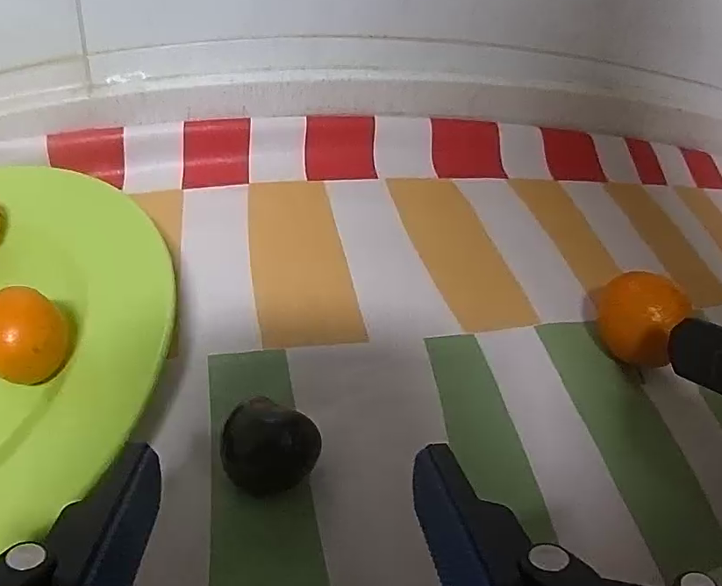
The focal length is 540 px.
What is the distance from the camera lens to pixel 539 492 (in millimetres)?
156

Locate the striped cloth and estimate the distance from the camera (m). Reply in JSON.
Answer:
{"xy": [293, 265], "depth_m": 0.221}

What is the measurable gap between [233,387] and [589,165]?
0.867 ft

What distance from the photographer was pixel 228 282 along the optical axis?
20.9cm

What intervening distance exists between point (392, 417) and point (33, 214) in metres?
0.179

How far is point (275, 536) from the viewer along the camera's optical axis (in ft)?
0.450

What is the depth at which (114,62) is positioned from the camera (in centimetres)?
24.3

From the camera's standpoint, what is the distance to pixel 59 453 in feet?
0.427

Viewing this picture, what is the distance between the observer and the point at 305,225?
24.3 cm

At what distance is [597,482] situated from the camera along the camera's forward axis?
161mm

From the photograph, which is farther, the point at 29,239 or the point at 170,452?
the point at 29,239

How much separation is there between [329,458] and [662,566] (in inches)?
4.61

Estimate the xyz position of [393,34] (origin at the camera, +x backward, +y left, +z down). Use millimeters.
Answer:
(-276, -22, -143)

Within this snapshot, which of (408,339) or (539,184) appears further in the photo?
(539,184)

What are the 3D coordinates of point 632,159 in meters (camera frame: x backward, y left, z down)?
(-0.329, -0.188, -0.091)

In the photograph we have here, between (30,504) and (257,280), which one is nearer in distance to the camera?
(30,504)

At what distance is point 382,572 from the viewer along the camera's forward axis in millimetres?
133

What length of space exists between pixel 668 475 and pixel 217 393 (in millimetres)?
163
